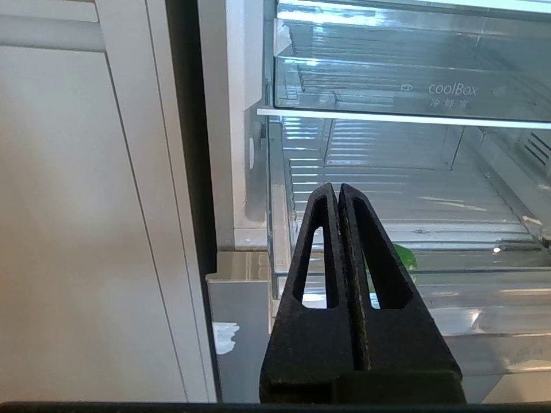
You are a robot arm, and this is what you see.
What's the range from the camera to pixel (44, 76) in millimeters?
Answer:
Close to 460 mm.
distance from camera to pixel (256, 297) in millimeters?
Answer:
Around 617 mm.
What distance is pixel (158, 124) from the camera at in millimeters?
Answer:
Looks like 510 mm.
If I'm looking through this camera, how far away is pixel (364, 100) in millimeters?
Answer:
517 mm, roughly.
Give the depth of pixel (128, 151) relative to the camera. Report lengths in millimeters.
Answer:
Pixel (128, 151) sits about 532 mm away.
distance camera pixel (25, 202)
Report lengths in millimeters.
Answer:
Roughly 565 mm.
